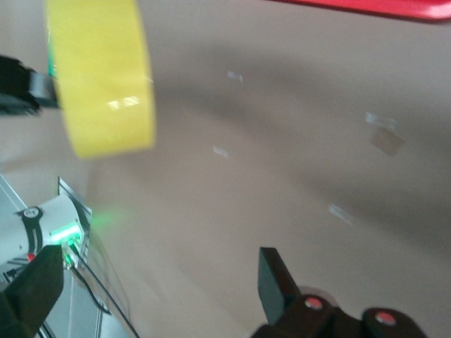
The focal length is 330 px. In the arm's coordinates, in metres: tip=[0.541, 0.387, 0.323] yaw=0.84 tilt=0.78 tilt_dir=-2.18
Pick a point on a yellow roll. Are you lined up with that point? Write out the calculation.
Yellow roll: pixel (99, 46)
Where the gripper would land if it went straight down: (365, 142)
Offset right in the picture ≈ -0.112 m
Offset up in the picture ≈ 0.105 m
Picture right, in the arm's axes = (cos(yaw), sin(yaw)) = (cos(0.84), sin(0.84)) = (0.667, 0.745)
Picture up, in the arm's axes = (-sin(yaw), cos(yaw)) = (-0.745, 0.667)
Move = offset right · picture right + offset up · picture up = -0.112 · (0.667, 0.745) + 0.105 · (-0.745, 0.667) = (-0.153, -0.013) m
Target = tip + move = (0.541, 0.387) + (-0.153, -0.013) = (0.388, 0.374) m
Length of the move = √((-0.153)² + (-0.013)²) = 0.154 m
Lined up (within 0.02 m)? 0.154 ≥ 0.02, so no
